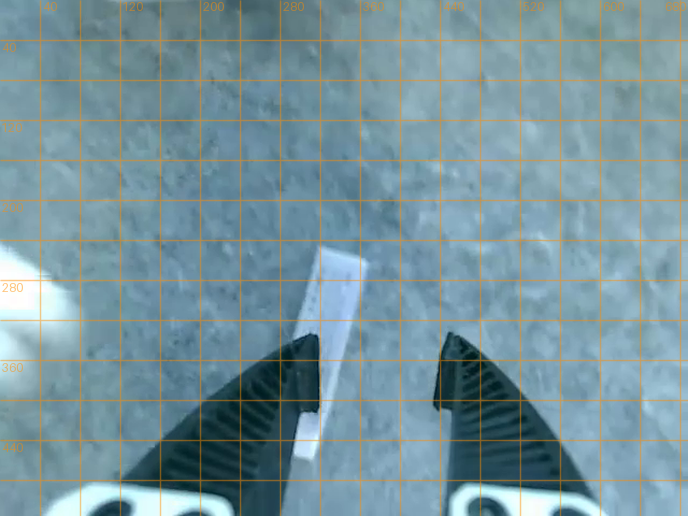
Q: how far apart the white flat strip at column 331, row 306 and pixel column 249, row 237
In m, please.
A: Approximately 0.038 m.
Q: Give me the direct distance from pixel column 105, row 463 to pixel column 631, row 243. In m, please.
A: That's roughly 0.190 m.
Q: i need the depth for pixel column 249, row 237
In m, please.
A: 0.170 m from the camera.
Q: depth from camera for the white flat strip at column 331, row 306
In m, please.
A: 0.163 m or so.
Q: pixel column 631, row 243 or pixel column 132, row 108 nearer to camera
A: Should be pixel column 631, row 243.
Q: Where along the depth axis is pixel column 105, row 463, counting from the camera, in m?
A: Roughly 0.167 m.
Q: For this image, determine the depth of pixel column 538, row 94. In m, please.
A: About 0.163 m.
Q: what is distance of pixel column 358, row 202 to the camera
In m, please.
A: It's 0.166 m away.
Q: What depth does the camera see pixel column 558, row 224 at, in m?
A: It's roughly 0.158 m from the lens.
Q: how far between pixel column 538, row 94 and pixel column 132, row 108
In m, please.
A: That's roughly 0.145 m.
